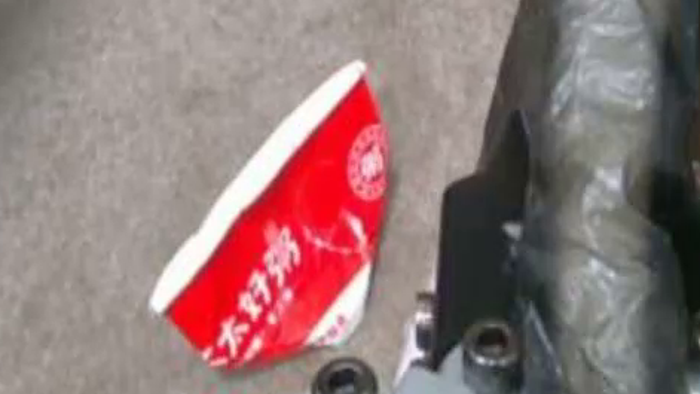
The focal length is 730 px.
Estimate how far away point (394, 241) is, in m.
0.508
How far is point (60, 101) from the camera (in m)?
0.536
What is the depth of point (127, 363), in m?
0.453
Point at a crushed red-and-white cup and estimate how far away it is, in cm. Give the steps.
Location: (283, 237)
Endpoints: (238, 176), (369, 281)
Size in the image = sqrt((369 - 238)**2 + (281 - 176)**2) = 168 px
Actual size ~ 10.0 cm
Distance from the camera = focal length * actual size / size in the image = 730 * 10.0 / 168 = 43.5 cm
